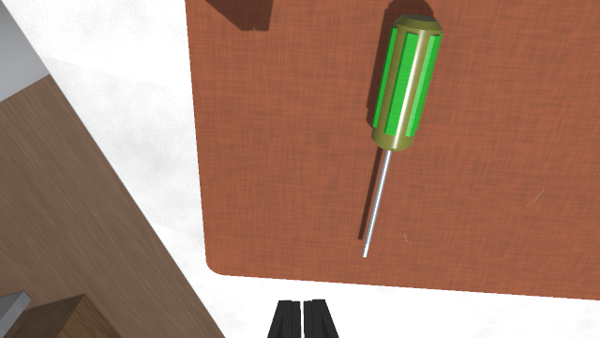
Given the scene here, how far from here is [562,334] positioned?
0.299m

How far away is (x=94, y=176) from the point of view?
1132 millimetres

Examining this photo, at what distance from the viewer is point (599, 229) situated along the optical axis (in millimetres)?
253

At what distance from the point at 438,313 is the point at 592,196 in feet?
0.390

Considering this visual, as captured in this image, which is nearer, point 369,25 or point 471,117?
point 369,25

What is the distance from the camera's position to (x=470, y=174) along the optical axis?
239mm

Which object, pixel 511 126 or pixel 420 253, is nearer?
pixel 511 126

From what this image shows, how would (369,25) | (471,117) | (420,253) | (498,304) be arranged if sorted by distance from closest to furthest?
1. (369,25)
2. (471,117)
3. (420,253)
4. (498,304)

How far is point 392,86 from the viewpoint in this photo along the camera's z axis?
197mm

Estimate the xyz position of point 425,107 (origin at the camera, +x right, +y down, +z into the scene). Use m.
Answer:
(0.063, -0.031, 0.221)

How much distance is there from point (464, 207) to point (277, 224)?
10.9 centimetres

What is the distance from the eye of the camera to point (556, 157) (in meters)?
0.231

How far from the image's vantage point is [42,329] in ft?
4.150

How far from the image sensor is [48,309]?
4.414 feet

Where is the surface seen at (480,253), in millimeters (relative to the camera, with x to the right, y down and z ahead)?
(110, 51, 266)

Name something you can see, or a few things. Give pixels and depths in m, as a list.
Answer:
- screwdriver (402,91): 0.194 m

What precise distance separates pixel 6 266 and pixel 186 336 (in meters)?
0.582

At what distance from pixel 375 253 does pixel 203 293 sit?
119 mm
